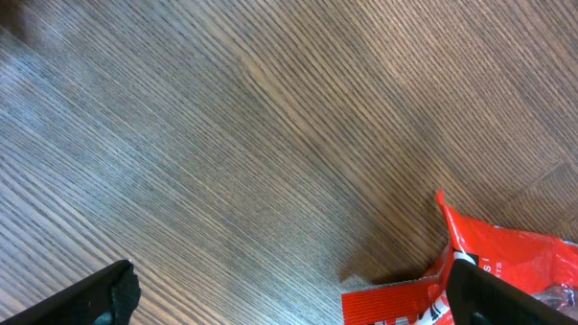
Which lies at the greater depth: point [166, 186] or point [49, 324]?
A) point [49, 324] B) point [166, 186]
B) point [166, 186]
Which lies at the greater depth: point [532, 145] or point [110, 322]?
A) point [532, 145] B) point [110, 322]
A) point [532, 145]
From the viewpoint of this shot, is point [88, 46] under 26 cm away?
A) Yes B) No
A) Yes
What's the distance from my viewpoint to point [485, 150]?
A) 9.0 cm B) 17.1 cm
B) 17.1 cm
How far off is point [336, 208] from whoever took this picture?
A) 68.0 cm B) 18.0 cm C) 35.0 cm D) 9.3 cm
B) 18.0 cm
